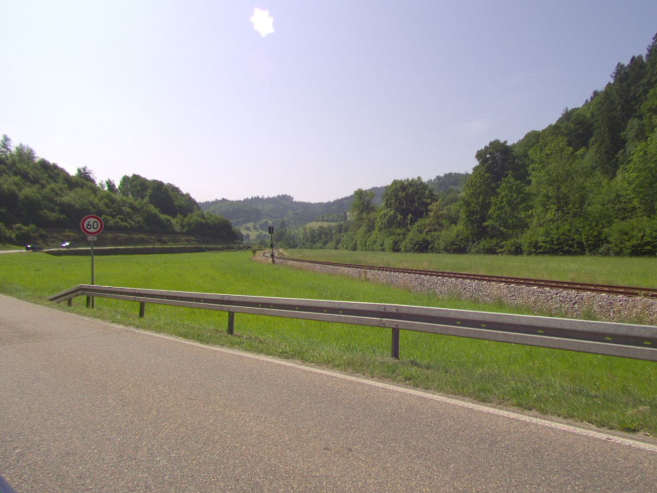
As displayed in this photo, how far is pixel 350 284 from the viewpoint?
29.8m

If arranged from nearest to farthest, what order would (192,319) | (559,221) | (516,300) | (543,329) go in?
(543,329) < (192,319) < (516,300) < (559,221)

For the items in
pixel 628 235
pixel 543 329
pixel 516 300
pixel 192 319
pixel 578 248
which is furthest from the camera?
pixel 578 248

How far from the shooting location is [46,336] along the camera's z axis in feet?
30.8

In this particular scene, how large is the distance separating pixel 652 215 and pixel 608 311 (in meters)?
48.6

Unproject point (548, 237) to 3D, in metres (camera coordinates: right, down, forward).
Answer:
(29.02, -1.13, 60.62)

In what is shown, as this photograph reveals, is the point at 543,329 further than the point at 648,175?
No

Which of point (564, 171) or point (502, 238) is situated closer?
point (564, 171)

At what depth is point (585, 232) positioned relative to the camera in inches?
2196

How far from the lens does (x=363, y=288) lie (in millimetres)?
25936

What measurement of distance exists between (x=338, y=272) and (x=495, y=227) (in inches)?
1660

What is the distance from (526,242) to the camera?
2535 inches

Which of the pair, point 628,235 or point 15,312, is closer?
point 15,312

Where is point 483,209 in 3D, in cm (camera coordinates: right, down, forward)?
(2524, -588, 7551)

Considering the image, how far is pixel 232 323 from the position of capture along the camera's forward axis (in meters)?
13.8

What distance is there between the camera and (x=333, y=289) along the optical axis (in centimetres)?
2435

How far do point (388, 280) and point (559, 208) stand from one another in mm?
44940

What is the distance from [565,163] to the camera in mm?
59505

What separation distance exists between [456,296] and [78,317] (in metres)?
13.8

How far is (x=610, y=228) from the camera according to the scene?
178ft

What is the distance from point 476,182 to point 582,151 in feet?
62.8

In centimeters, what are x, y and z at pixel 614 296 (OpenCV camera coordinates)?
(913, 154, 1452)

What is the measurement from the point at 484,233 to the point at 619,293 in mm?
65668
